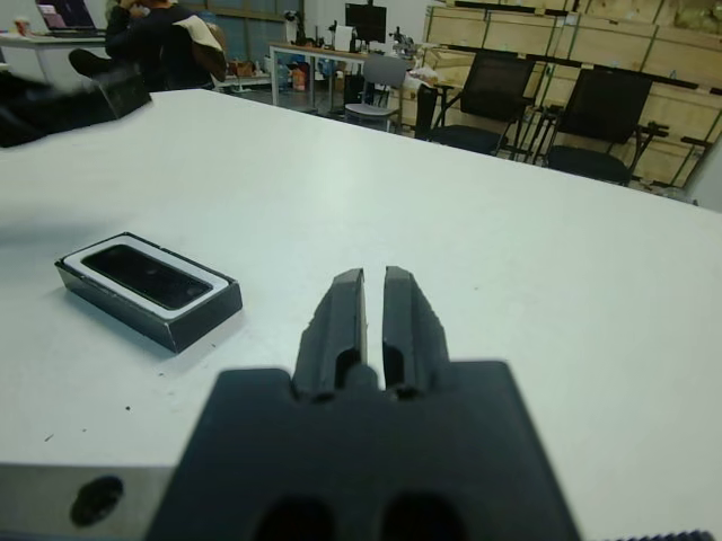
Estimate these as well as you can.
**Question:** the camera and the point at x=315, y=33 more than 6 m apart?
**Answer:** no

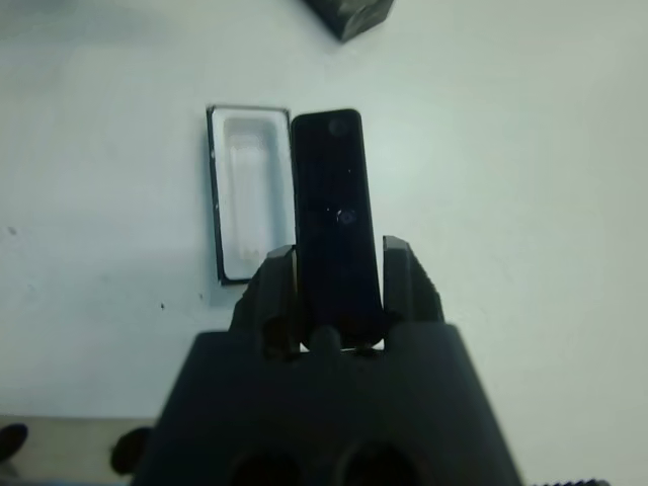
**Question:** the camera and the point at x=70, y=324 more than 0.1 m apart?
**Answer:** yes

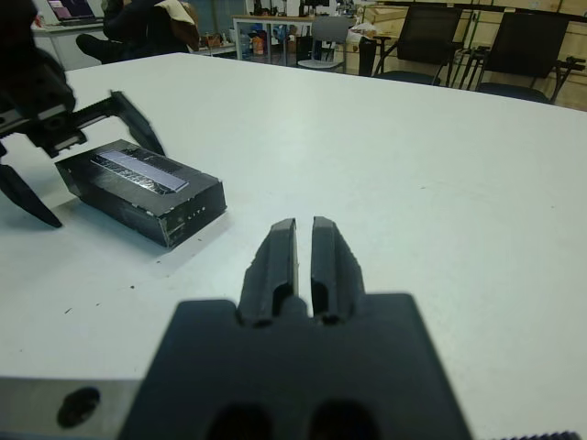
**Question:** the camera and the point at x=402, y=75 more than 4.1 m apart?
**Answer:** no

